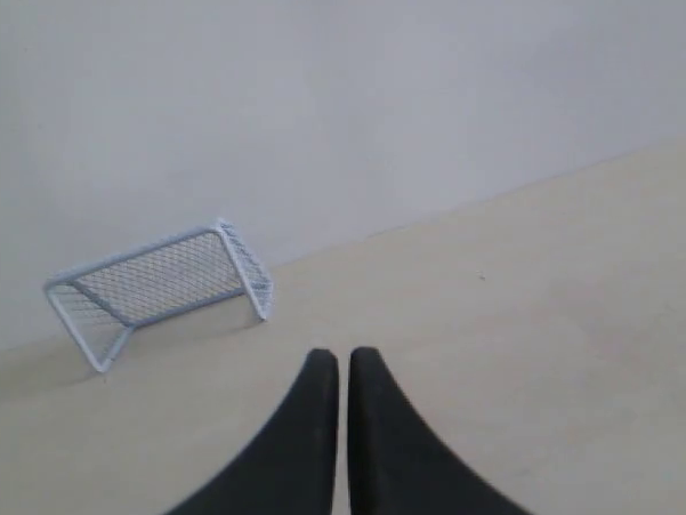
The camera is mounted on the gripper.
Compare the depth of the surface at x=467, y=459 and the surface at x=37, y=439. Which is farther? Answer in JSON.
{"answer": "surface at x=37, y=439"}
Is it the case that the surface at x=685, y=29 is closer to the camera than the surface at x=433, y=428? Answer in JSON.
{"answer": false}
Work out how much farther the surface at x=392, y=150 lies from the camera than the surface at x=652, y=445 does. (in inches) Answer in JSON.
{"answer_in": 13.2}
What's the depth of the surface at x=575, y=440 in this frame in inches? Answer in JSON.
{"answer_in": 13.7}
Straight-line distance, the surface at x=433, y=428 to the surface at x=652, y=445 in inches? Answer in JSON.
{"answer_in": 5.3}
